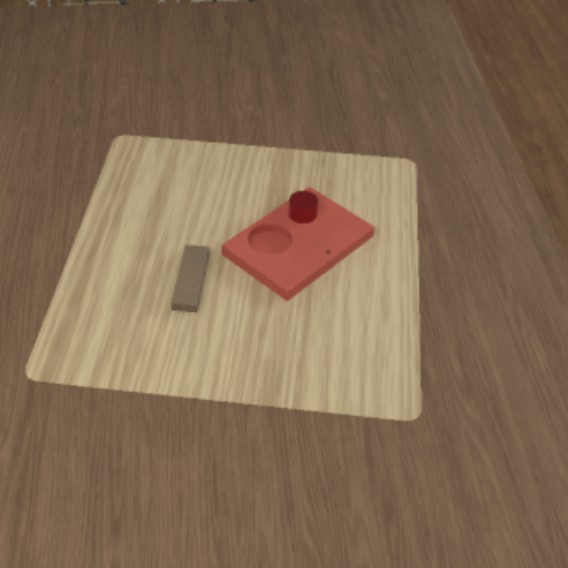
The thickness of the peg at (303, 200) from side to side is 2.9 centimetres.
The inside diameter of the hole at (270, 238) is 4.4 centimetres.
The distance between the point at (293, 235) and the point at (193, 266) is 10.6 centimetres.
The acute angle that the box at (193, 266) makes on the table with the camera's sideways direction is 85 deg.
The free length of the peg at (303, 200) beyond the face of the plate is 1.9 centimetres.
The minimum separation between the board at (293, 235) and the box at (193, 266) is 1.2 centimetres.
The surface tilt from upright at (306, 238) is 90 deg.
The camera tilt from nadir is 44 deg.
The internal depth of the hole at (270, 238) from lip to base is 1.0 centimetres.
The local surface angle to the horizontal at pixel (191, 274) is 0 deg.
